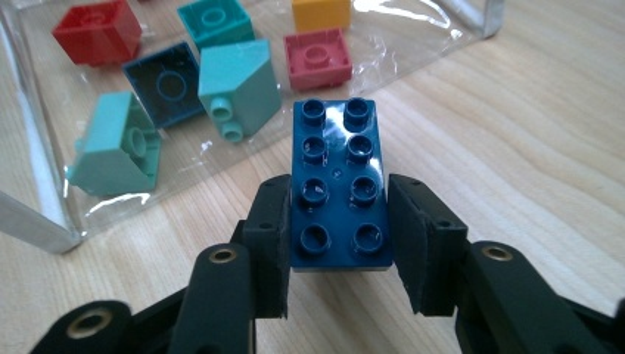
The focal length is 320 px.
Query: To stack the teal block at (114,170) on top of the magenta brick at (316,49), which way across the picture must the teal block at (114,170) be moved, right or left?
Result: right
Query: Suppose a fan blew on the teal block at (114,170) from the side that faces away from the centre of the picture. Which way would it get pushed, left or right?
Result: right
